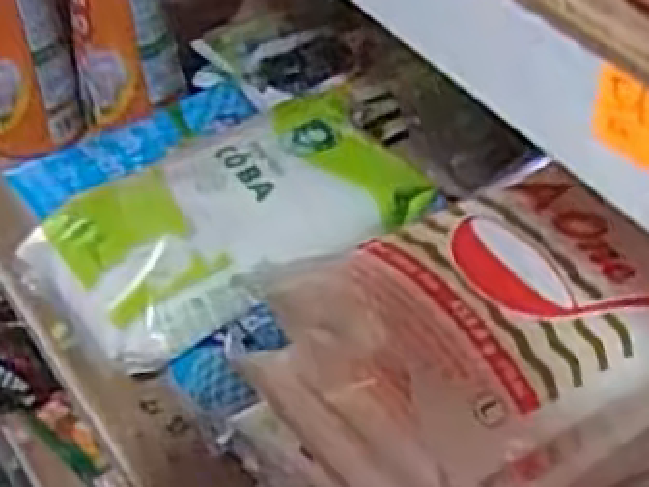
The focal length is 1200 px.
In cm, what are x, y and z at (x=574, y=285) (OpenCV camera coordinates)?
(9.8, 1.7, 47.4)

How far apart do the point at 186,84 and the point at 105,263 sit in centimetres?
21.4

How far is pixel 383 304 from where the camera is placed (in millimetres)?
458

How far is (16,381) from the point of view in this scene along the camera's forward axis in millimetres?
1199

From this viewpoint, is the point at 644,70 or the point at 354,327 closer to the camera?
the point at 644,70

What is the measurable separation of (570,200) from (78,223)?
0.293 metres

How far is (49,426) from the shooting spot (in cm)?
117.0

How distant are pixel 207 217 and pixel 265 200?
0.035 meters

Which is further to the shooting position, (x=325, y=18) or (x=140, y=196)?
(x=325, y=18)

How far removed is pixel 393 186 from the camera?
0.699 metres

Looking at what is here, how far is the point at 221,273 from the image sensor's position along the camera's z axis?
636 millimetres

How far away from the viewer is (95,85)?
32.77 inches

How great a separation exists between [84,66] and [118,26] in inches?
1.63

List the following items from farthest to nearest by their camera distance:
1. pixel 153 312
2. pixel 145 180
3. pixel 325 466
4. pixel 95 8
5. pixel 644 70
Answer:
pixel 95 8 → pixel 145 180 → pixel 153 312 → pixel 325 466 → pixel 644 70

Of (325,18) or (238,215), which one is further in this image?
(325,18)

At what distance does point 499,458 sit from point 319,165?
304 millimetres

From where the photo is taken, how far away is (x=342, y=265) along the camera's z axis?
0.477 m

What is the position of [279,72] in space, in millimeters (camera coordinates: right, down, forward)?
(-31, -114, 822)

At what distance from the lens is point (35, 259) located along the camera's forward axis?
681 millimetres

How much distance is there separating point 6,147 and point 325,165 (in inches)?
10.42

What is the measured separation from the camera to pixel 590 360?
1.486 ft

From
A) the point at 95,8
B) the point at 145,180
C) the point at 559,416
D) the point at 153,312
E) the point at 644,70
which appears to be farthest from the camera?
the point at 95,8

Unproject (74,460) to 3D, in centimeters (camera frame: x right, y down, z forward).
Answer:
(-24.8, 21.5, 116.7)
